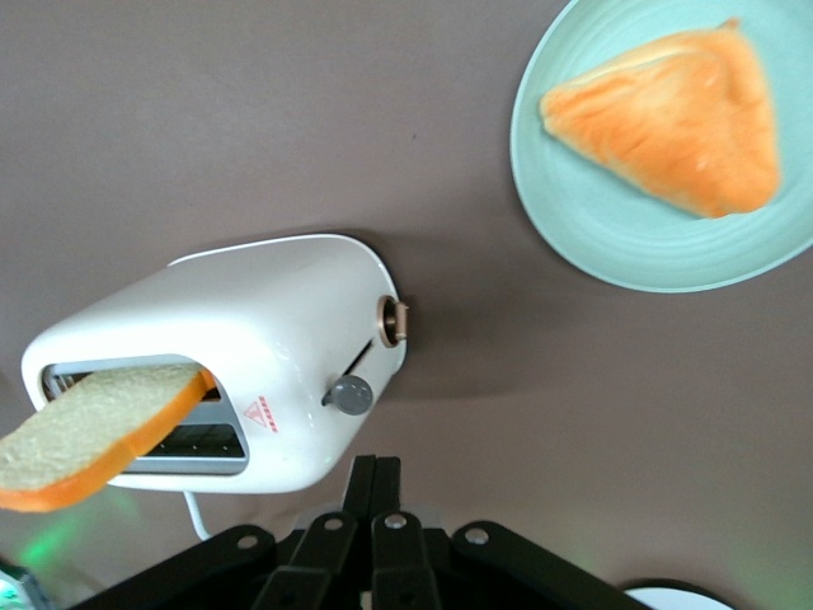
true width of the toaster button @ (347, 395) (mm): 23
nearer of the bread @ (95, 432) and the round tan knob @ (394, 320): bread
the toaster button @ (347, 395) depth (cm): 27.0
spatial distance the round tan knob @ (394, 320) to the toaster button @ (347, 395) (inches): 4.1
